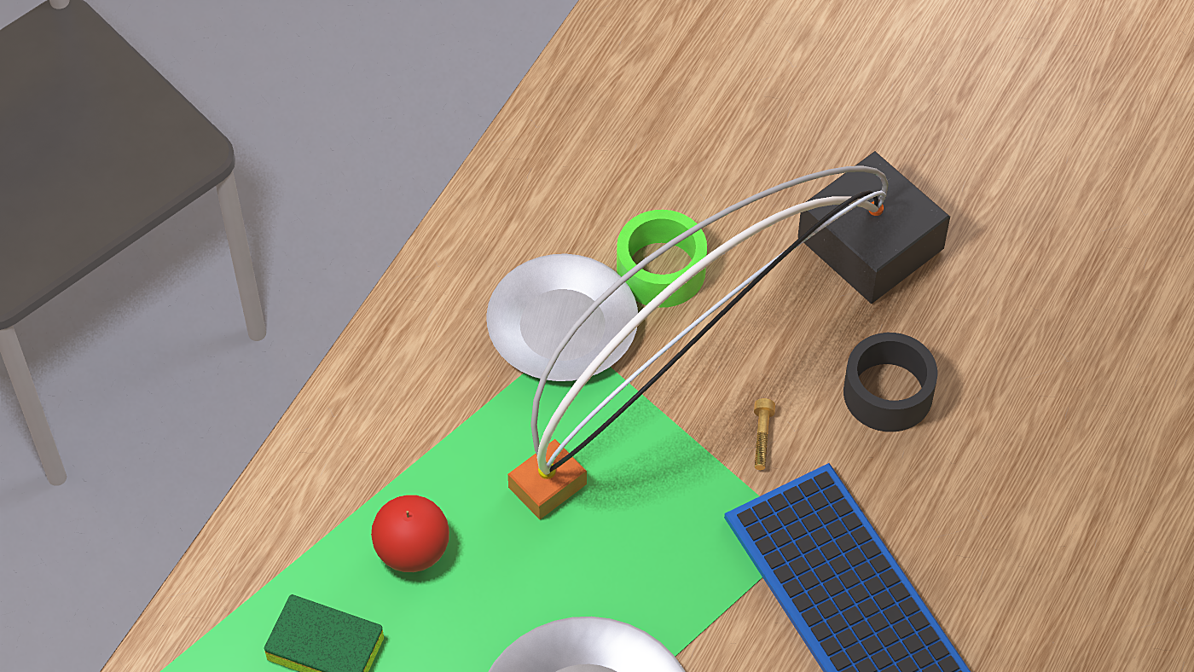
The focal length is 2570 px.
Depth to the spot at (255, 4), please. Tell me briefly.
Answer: The scene depth at the spot at (255, 4) is 4.34 meters.
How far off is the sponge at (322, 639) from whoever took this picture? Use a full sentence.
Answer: The sponge at (322, 639) has a depth from the camera of 2.64 meters.
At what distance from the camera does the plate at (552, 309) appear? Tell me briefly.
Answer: The plate at (552, 309) sits 2.89 meters from the camera.
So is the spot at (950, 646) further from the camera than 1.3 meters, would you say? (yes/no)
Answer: Yes
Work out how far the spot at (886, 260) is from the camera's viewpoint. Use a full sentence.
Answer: From the lens, the spot at (886, 260) is about 2.84 meters away.
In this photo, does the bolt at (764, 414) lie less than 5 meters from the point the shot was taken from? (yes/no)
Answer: Yes
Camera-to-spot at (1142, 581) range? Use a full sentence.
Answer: From where the picture was taken, the spot at (1142, 581) is about 2.71 meters away.
